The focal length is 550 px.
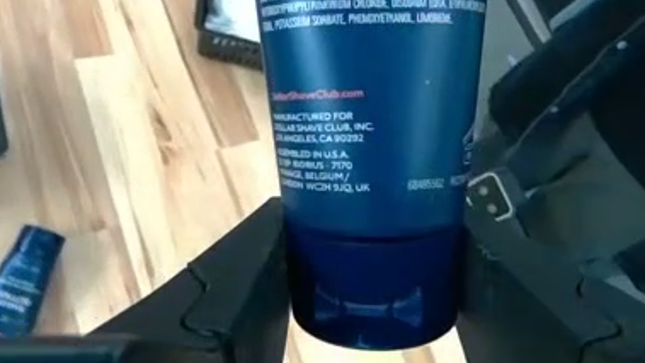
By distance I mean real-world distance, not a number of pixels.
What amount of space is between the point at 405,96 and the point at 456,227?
0.081 ft

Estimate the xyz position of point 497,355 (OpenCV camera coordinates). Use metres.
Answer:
(0.025, 0.025, 0.081)

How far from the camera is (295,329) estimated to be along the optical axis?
0.435 meters

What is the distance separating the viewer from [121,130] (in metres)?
0.436

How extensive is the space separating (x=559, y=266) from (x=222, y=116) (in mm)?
425

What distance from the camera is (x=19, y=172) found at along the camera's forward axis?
392 mm

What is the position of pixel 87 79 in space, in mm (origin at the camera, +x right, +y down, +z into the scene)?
(-190, -83, 440)

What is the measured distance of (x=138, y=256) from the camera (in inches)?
15.96

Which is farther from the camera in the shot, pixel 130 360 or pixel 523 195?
pixel 523 195

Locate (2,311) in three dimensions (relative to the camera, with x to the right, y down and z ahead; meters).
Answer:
(-0.196, 0.079, 0.341)

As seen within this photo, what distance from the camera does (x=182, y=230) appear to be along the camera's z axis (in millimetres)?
426

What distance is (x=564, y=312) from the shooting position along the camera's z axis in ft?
0.214

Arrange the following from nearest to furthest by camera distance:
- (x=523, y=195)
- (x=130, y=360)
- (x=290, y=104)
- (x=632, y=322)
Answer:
(x=130, y=360) < (x=632, y=322) < (x=290, y=104) < (x=523, y=195)

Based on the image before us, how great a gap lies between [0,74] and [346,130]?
0.420 meters

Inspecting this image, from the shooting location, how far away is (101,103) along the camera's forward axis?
1.432 feet

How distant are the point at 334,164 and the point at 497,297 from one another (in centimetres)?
3.0

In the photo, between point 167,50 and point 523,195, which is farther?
point 523,195

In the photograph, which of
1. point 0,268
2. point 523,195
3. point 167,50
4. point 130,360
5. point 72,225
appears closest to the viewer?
point 130,360

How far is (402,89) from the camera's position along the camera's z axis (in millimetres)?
80

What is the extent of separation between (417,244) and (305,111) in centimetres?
2.7

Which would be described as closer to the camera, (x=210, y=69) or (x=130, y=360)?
(x=130, y=360)

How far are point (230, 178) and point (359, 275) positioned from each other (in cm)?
38.2

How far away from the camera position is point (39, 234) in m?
0.360
